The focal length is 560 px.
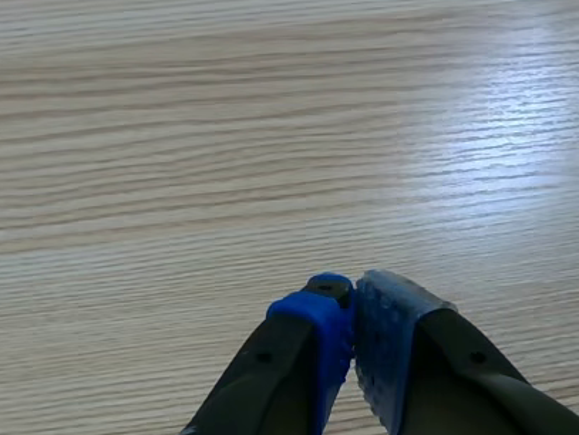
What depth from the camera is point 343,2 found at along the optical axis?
0.756 ft

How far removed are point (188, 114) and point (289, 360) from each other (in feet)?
0.46

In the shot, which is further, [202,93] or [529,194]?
[202,93]

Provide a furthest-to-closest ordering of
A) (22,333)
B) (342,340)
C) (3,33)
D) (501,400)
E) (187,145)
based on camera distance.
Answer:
(3,33)
(187,145)
(22,333)
(342,340)
(501,400)

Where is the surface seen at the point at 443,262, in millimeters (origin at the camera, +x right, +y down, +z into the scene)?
(53, 16, 191)

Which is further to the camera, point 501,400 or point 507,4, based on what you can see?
point 507,4

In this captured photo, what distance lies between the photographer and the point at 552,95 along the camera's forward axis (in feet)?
0.69

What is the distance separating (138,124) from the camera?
216 mm

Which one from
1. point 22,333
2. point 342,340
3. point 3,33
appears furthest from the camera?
point 3,33

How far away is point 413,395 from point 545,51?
0.545 feet

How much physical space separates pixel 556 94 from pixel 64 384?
0.20 meters

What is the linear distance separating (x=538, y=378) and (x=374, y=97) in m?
0.12

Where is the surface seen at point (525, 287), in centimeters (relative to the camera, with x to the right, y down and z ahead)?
(8.1, 2.4, 18.7)

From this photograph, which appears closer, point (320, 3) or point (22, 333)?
point (22, 333)

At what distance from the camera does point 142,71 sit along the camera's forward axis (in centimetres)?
22.4

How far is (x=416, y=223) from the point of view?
0.20m

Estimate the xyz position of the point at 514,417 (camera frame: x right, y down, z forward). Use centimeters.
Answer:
(3.2, 2.9, 7.7)

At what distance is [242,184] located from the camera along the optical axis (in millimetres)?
205

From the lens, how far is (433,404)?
9.9 cm

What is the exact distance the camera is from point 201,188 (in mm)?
205

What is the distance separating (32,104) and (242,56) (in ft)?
0.27

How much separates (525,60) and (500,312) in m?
0.10

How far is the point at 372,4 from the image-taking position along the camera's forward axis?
0.23 meters
